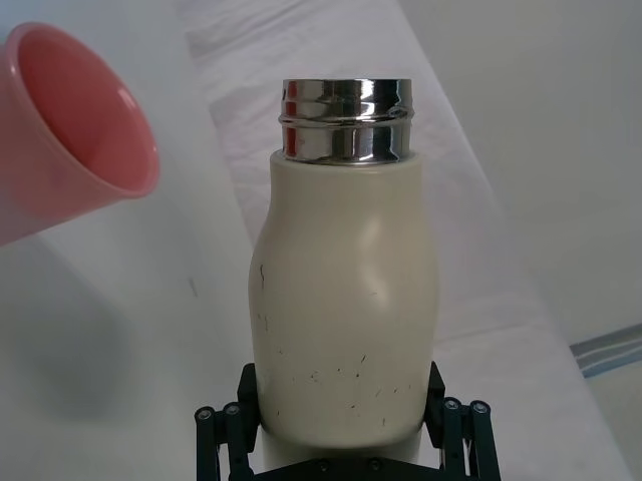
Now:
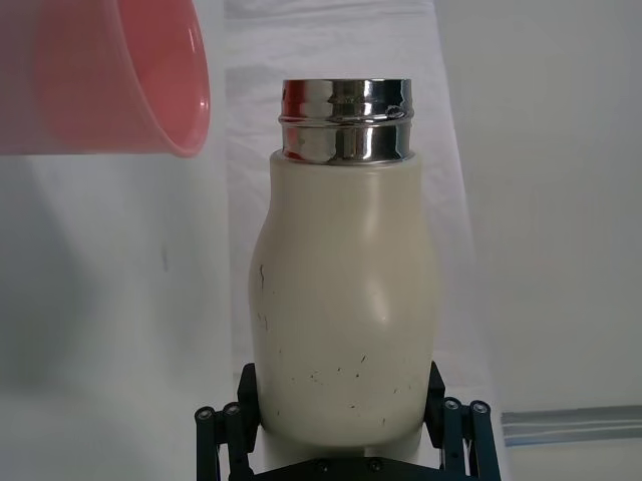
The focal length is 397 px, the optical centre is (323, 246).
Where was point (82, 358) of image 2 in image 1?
[137, 384]
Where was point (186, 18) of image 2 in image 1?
[112, 88]
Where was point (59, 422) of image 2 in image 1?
[131, 438]
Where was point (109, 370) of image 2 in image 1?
[165, 390]
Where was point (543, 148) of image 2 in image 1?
[542, 66]
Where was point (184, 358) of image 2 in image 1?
[237, 368]
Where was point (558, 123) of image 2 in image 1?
[550, 35]
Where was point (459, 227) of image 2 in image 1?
[470, 174]
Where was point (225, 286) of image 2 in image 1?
hidden
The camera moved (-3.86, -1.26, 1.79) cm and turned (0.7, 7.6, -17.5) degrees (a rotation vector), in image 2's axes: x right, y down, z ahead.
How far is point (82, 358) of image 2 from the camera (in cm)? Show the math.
Same point in image 1: (137, 384)
Lens distortion: small
Without the rotation = (137, 384) rotated by (-0.7, -7.6, 17.5) degrees = (30, 325)
Shift in x = 30 - 82 = -52 px
Pixels from centre = 30 - 323 = -293 px
Depth = (focal length * move right - pixels from centre * move ahead) / shift = (397 * (-3.86) - (-293) * 1.79) / (-52) = (-1532.42 - (-524.47)) / (-52) = -1007.95 / (-52) = 19.4 cm
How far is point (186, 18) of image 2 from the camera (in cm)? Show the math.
Same point in image 1: (112, 88)
Lens distortion: small
Without the rotation = (112, 88) rotated by (-0.7, -7.6, 17.5) degrees = (104, 14)
Shift in x = 104 - 186 = -82 px
Pixels from centre = 104 - 323 = -219 px
Depth = (focal length * move right - pixels from centre * move ahead) / shift = (397 * (-3.86) - (-219) * 1.79) / (-82) = (-1532.42 - (-392.01)) / (-82) = -1140.41 / (-82) = 13.9 cm
